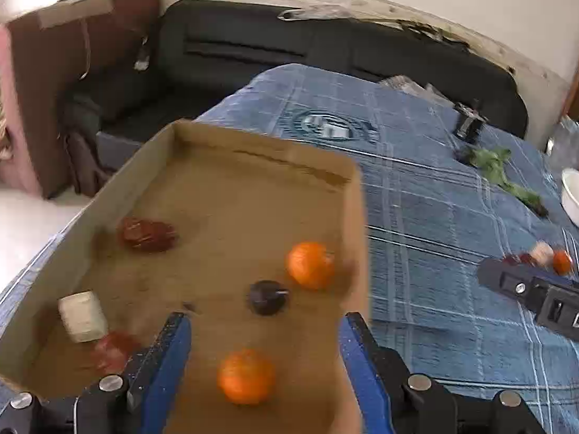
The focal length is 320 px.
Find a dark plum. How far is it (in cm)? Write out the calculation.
Position in the image: (266, 297)
Edge pixels: (247, 298), (288, 298)
Span in the image = 288 - 247 = 41 px
True span ≈ 2.8 cm
Depth = focal length * true span / span in the image = 320 * 2.8 / 41 = 21.9 cm
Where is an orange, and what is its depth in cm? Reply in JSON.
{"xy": [246, 376], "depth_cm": 16.0}
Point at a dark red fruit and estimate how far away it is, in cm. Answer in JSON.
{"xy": [148, 234], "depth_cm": 22.9}
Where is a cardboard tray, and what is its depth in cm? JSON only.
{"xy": [215, 191], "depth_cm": 30.4}
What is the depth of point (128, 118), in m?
1.201
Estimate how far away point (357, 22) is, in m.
1.167
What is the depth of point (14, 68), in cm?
84.7
